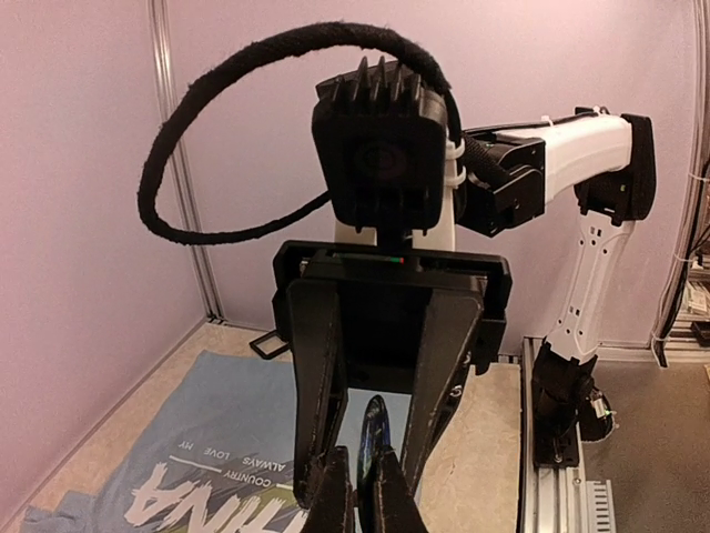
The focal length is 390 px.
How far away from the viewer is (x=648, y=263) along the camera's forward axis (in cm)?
58.4

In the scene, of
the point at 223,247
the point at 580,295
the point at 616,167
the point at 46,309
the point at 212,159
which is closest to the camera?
the point at 616,167

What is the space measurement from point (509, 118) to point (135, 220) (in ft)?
2.36

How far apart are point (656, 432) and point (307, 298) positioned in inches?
25.11

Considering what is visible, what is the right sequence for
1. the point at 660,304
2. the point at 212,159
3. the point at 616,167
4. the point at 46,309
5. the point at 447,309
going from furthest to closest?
1. the point at 212,159
2. the point at 660,304
3. the point at 46,309
4. the point at 616,167
5. the point at 447,309

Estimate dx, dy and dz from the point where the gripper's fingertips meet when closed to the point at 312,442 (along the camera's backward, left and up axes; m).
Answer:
(-0.024, 0.016, -0.006)

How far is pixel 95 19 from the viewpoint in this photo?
511 millimetres

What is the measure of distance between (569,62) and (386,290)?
0.57 meters

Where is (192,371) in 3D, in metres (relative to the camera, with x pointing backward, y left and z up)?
(-0.725, 0.329, -0.210)

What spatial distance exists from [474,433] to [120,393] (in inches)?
26.29

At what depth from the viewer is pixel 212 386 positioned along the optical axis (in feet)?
2.23

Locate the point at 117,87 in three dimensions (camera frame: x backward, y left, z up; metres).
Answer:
(-0.603, 0.461, 0.346)

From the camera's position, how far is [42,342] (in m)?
0.50

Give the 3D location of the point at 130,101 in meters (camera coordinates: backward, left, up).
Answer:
(-0.642, 0.448, 0.328)

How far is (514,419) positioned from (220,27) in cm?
88.0

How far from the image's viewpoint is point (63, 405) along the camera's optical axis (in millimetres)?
534

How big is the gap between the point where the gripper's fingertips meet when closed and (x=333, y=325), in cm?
5.6

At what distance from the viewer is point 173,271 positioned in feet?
2.71

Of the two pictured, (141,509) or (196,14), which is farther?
(196,14)

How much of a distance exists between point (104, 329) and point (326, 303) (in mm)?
689

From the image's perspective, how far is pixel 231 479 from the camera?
0.49 meters

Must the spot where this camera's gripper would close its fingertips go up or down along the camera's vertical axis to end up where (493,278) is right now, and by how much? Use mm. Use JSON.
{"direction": "up", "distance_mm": 46}

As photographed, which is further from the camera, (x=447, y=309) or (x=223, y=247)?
(x=223, y=247)

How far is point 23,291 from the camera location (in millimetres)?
468

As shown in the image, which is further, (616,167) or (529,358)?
(529,358)

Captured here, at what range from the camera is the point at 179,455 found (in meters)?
0.53

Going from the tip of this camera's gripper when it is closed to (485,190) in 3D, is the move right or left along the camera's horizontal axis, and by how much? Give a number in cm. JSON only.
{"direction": "right", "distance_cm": 7.6}
